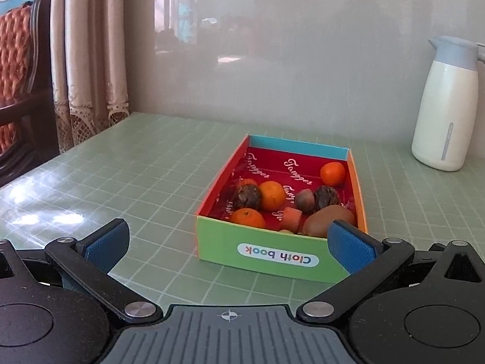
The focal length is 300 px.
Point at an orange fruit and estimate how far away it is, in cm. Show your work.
Position in the image: (273, 195)
Edges: (271, 181), (274, 210)
Size in pixels = sqrt((274 - 271)**2 + (210 - 181)**2) = 29 px
True size ~ 3.8 cm
Depth = focal length * true size / size in pixels = 300 * 3.8 / 29 = 39.3 cm
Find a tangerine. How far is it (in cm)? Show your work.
Position in the image: (240, 215)
Edges: (231, 214), (264, 220)
Size in pixels = sqrt((264 - 231)**2 + (220 - 214)**2) = 34 px
True size ~ 3.6 cm
Depth = focal length * true size / size in pixels = 300 * 3.6 / 34 = 31.8 cm
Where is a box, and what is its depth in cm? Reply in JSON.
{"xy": [262, 158], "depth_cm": 49.3}
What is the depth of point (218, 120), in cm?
76.6
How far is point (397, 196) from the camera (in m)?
0.425
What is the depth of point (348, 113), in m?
0.656
